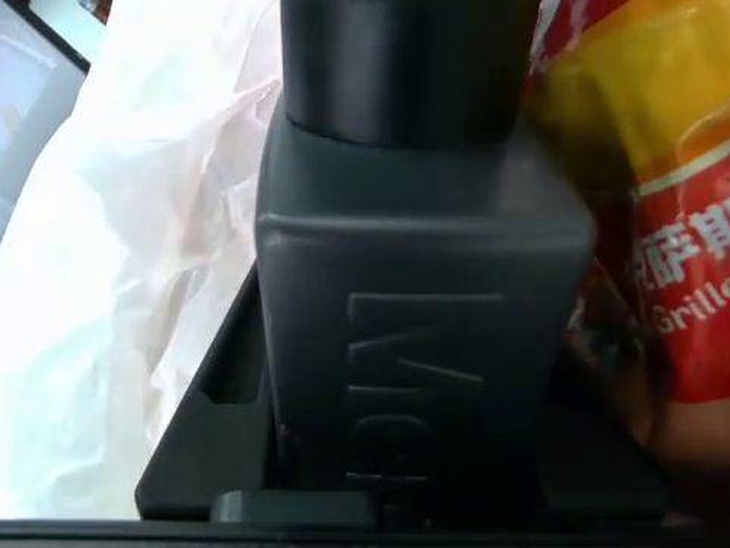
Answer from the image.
Is the separation between the surface at <23, 149> and the camera under 300 millimeters?
Answer:
No
I'm checking: the surface at <53, 99> further than 200 millimeters from the camera?
Answer:
Yes
camera to the surface at <58, 95> distance pls
Roughly is fine.
Answer:
383 millimeters
How far does the camera sit from the surface at <22, 49>? Roughly is fine.
Answer:
367 millimeters
Tell me the distance between the camera and the surface at <41, 105>. Roughly is fine.
Answer:
389 millimeters
Along the viewing direction, how far away is the surface at <35, 50>? Roughly is fine.
Answer:
367 millimeters
How far does the surface at <58, 95> sit from the surface at <35, 50>? Roughly is fine.
Answer:
34 millimeters
